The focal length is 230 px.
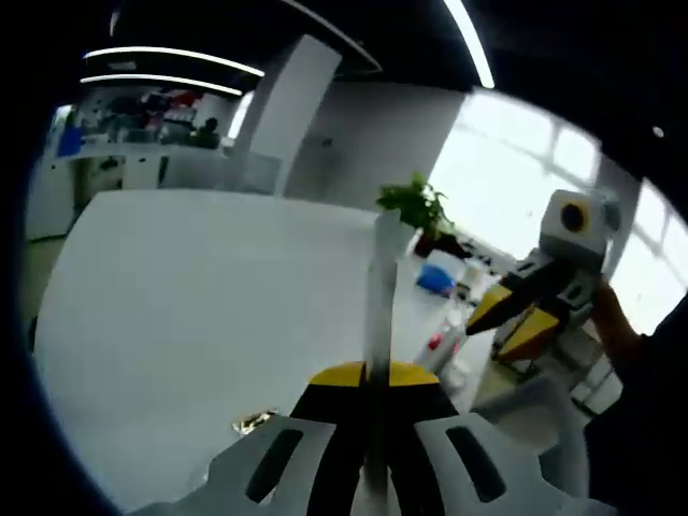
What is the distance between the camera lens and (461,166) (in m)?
2.066

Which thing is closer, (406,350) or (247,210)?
(406,350)

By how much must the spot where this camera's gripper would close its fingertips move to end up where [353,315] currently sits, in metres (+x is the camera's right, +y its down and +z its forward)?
(-0.023, 0.056, 0.347)

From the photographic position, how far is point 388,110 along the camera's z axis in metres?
2.387

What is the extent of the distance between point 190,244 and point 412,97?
2.859 meters

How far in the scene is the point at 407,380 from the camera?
0.275 ft

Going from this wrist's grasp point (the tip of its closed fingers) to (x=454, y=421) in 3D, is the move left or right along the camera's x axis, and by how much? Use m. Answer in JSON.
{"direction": "right", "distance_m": 0.030}

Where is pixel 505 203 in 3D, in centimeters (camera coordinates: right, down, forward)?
(137.3, -59.7, 187.1)

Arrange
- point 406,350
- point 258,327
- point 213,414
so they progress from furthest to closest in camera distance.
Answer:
point 406,350, point 258,327, point 213,414

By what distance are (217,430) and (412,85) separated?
3.253 meters

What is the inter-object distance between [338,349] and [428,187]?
94.0 cm

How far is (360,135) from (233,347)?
9.652ft

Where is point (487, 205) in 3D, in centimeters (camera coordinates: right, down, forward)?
(121.2, -58.4, 198.2)

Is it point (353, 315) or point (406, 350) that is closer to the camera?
point (406, 350)

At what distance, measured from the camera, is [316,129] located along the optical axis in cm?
292.6

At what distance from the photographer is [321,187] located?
9.865 ft

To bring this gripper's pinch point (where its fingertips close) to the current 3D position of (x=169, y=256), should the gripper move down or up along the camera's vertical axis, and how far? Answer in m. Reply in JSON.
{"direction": "up", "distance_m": 0.069}

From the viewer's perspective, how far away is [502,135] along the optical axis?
176.8cm

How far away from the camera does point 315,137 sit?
294.7cm

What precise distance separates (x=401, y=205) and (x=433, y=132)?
1759mm

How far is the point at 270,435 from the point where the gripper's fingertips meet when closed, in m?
0.080

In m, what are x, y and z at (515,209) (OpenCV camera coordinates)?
(1.458, -0.541, 1.823)

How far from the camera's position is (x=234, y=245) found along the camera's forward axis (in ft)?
1.705

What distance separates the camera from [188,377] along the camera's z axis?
0.636 feet

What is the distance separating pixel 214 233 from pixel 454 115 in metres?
2.577

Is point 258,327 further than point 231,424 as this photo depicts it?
Yes

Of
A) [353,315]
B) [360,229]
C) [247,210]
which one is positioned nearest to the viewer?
[353,315]
